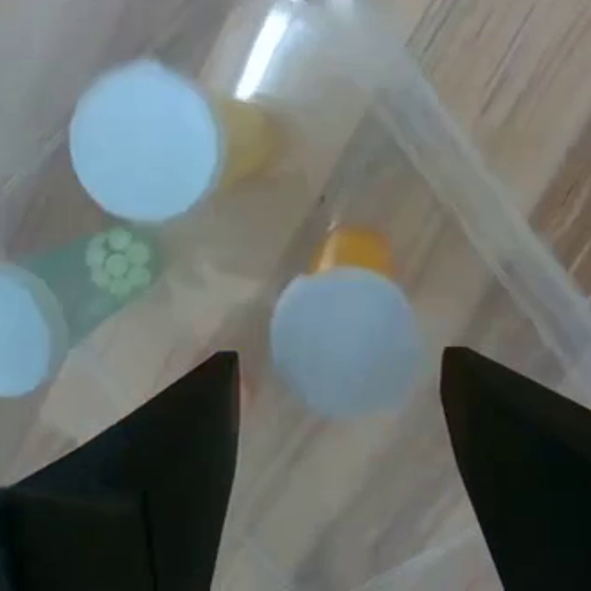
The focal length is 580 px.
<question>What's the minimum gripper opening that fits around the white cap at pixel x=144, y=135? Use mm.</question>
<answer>26 mm</answer>
